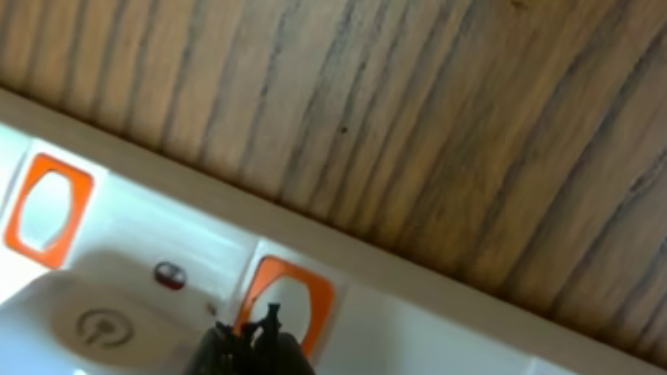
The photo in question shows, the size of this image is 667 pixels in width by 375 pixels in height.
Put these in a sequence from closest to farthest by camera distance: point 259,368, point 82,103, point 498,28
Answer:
point 259,368 → point 498,28 → point 82,103

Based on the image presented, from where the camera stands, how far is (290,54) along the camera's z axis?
0.413 feet

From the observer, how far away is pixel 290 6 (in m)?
0.123

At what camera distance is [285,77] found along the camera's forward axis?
0.128 meters

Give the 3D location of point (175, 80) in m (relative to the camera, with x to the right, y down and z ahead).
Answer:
(-0.036, -0.024, 0.133)

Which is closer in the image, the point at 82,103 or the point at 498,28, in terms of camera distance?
the point at 498,28

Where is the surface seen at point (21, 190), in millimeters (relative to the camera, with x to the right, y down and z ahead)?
(-67, 1, 123)

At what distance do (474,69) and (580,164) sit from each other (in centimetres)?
2.7

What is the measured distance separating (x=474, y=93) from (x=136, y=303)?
0.251 feet

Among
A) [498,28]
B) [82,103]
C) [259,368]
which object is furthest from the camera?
[82,103]

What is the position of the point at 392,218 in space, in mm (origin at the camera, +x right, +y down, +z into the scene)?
(12, 6, 132)

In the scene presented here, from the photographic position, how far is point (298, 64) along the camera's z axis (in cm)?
12.6

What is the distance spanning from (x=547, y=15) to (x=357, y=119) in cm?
4.1

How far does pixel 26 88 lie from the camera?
14.1cm

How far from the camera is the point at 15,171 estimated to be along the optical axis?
0.123 meters

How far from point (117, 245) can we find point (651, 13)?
10.9cm

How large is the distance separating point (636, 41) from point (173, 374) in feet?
0.324

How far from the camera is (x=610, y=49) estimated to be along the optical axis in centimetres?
11.4

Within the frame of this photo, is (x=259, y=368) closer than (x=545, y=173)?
Yes

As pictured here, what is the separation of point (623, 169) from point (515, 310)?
3.4cm

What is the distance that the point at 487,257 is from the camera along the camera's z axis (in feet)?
0.428

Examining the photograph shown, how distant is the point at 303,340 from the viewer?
11.8 cm
